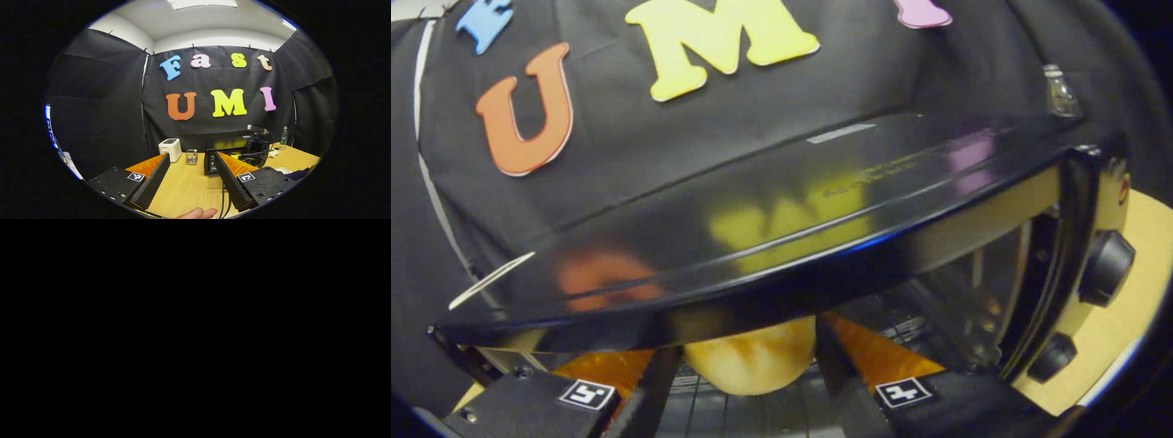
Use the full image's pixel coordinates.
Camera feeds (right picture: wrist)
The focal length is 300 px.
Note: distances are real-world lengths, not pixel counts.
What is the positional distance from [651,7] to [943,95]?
670 mm

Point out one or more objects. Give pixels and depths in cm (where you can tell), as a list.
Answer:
- wire rack [742, 428]
- electric oven [796, 234]
- golden bread bun [750, 351]: 11.3 cm

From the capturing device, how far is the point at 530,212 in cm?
46.9

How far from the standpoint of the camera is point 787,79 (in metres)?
0.492

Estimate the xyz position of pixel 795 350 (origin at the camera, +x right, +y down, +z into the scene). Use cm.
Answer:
(0.8, 6.8, 12.0)

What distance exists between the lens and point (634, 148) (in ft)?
1.598

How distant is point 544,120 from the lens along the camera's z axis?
42.5 centimetres

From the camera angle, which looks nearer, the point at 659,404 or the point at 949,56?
the point at 659,404

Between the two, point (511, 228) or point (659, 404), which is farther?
point (511, 228)

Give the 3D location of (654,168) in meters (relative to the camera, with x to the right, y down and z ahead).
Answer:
(-0.236, -0.106, 0.504)

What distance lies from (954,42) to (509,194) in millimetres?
1129

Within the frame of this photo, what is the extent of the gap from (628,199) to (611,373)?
0.501 m

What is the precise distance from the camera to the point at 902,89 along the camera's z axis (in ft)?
1.675

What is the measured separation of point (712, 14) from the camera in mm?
436

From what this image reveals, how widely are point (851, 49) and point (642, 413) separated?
2.109ft

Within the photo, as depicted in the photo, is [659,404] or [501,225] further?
[501,225]

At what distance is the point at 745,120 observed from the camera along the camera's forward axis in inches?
19.96

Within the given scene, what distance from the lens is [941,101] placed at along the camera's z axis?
525mm
